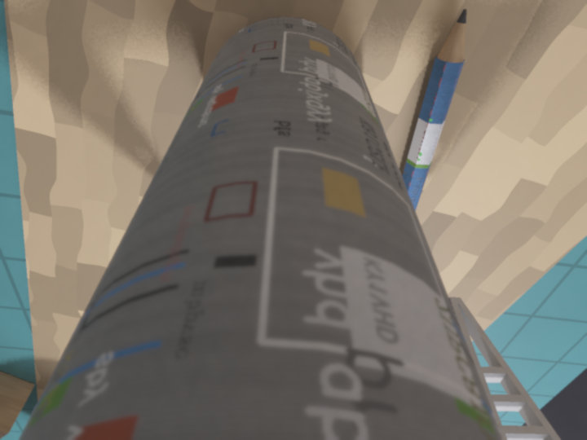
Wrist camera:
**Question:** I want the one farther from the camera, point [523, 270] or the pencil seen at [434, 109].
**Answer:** It's point [523, 270].

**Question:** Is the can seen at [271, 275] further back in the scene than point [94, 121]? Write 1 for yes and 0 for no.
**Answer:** 0

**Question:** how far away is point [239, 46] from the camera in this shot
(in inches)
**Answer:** Somewhere near 4.0 inches.

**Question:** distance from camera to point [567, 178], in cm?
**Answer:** 15.9 centimeters or so.

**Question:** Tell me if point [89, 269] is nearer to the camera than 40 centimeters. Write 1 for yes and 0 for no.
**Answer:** 1

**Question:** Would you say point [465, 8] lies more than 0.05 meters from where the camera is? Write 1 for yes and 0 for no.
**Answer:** 1

